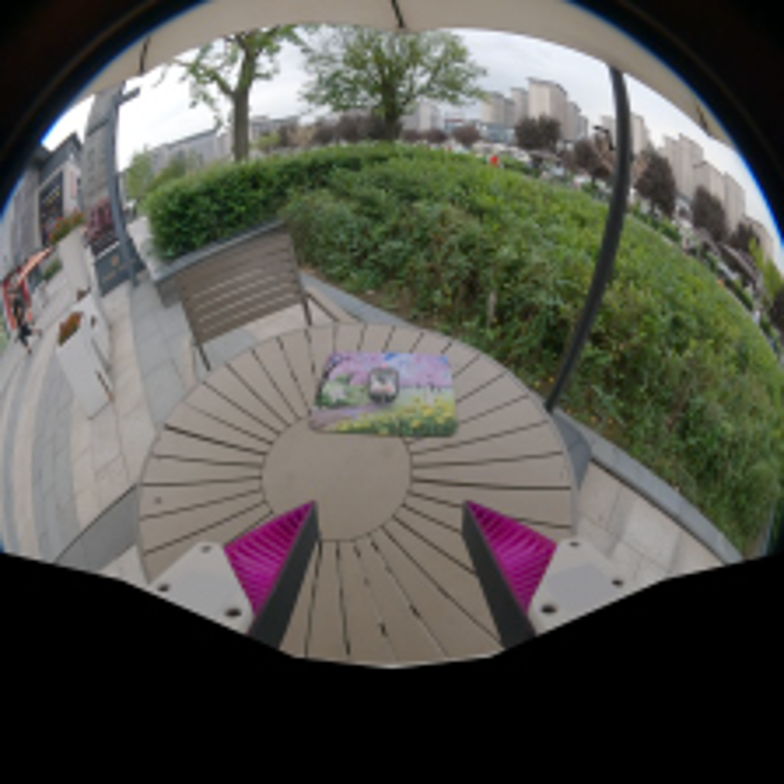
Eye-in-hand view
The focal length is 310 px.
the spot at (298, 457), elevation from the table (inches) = 0
